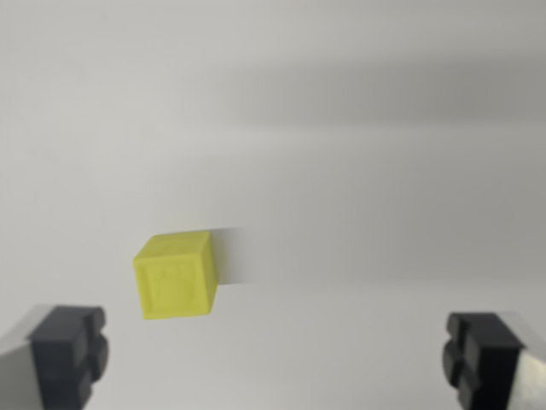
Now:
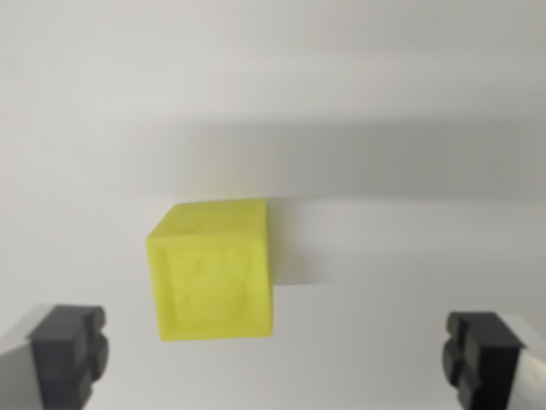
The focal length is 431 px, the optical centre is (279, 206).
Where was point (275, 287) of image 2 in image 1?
[218, 285]
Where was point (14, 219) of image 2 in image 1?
[51, 248]
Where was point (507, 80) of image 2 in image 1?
[350, 156]
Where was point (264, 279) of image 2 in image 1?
[203, 281]
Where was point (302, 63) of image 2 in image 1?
[226, 149]
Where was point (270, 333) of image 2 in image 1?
[208, 313]
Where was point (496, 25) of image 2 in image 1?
[340, 125]
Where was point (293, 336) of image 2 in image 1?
[233, 317]
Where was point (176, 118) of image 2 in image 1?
[150, 183]
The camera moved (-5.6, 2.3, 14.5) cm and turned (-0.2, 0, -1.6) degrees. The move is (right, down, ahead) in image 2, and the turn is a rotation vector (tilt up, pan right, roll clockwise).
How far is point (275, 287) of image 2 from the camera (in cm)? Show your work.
In image 1: (218, 285)
Lens distortion: small
With the camera's turn undone = (218, 285) rotated by (0.2, 0, 1.6) degrees = (216, 282)
Disparity in x = 216 - 275 = -59 px
Pixels from centre = 216 - 279 = -63 px
Depth = (focal length * move right - pixels from centre * move ahead) / disparity = (431 * (-5.6) - (-63) * 14.5) / (-59) = (-2413.6 - (-913.5)) / (-59) = -1500.1 / (-59) = 25.4 cm
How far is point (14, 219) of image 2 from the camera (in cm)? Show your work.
In image 1: (51, 248)
Lens distortion: small
With the camera's turn undone = (51, 248) rotated by (0.2, 0, 1.6) degrees = (50, 240)
Disparity in x = 50 - 14 = 36 px
Pixels from centre = 50 - 279 = -229 px
Depth = (focal length * move right - pixels from centre * move ahead) / disparity = (431 * (-5.6) - (-229) * 14.5) / 36 = (-2413.6 - (-3320.5)) / 36 = 906.9 / 36 = 25.2 cm
